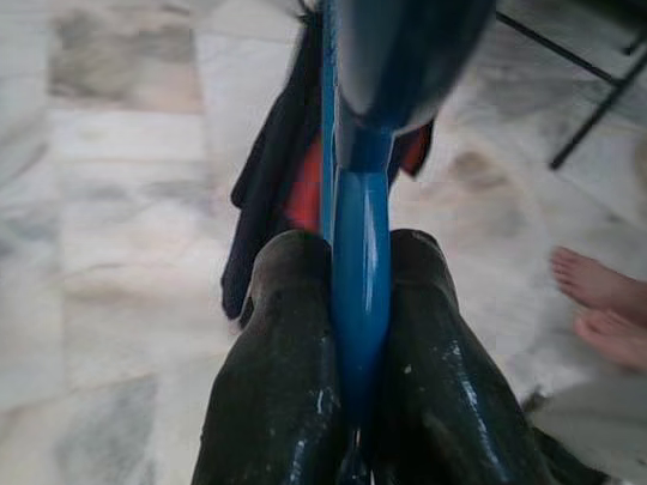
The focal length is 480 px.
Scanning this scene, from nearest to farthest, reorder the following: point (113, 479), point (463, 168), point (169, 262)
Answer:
1. point (113, 479)
2. point (169, 262)
3. point (463, 168)

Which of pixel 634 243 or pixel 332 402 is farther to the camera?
pixel 634 243

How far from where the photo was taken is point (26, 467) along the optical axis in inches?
26.58

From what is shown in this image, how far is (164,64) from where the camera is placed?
0.989m

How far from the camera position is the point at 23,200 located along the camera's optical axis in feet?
2.750

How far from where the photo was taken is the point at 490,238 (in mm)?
926

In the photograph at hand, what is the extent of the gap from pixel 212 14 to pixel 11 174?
1.783 feet

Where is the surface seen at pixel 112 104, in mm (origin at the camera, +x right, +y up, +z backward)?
(-420, 274, -935)

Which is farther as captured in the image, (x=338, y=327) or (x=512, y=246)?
(x=512, y=246)

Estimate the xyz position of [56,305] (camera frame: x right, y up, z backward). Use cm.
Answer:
(-44.0, -10.5, -77.3)

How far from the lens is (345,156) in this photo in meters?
0.076

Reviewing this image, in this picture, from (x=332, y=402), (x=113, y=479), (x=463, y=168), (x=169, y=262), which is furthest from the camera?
(x=463, y=168)

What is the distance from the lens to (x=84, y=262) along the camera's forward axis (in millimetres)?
807

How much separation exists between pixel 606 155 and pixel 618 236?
186 mm

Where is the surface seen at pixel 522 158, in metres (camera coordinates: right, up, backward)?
(0.411, 0.173, -1.003)

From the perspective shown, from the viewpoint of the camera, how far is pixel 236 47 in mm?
1030

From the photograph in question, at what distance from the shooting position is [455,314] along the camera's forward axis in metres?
0.071

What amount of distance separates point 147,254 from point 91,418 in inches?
10.85

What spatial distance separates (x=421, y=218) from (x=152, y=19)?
72.4 cm

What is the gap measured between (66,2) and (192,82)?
1.160 feet

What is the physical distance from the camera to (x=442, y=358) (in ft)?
0.203

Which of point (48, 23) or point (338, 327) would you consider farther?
point (48, 23)

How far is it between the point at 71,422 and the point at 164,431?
13.9cm
